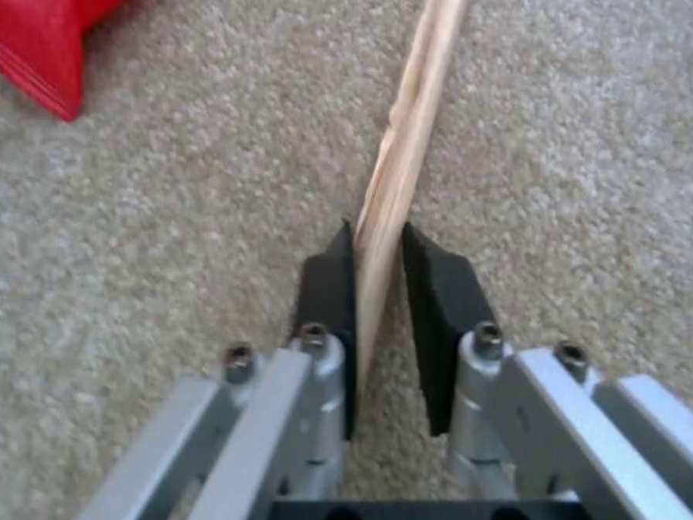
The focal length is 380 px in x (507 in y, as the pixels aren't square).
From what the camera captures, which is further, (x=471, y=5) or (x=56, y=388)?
(x=471, y=5)

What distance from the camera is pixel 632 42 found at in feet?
0.542

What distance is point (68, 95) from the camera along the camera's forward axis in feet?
0.434

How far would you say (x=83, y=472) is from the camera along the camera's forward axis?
0.333ft

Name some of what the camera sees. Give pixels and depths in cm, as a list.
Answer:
- wooden stick [409, 131]: 13.5 cm

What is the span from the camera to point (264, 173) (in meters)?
0.134

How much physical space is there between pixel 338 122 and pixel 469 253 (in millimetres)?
60

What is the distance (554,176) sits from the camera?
14.0 centimetres

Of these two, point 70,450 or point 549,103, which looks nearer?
point 70,450

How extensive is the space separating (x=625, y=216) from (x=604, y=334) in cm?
3.8

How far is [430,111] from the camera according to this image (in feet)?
0.462

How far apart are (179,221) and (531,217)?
12.2cm

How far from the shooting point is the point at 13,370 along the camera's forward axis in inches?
4.28

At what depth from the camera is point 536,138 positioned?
0.476 ft

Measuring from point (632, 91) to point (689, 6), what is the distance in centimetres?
5.8

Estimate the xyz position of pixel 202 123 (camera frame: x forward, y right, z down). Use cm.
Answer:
(13.9, -5.3, -3.8)

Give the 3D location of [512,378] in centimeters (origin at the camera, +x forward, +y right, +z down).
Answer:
(7.1, 3.1, 1.7)

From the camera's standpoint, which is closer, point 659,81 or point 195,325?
point 195,325
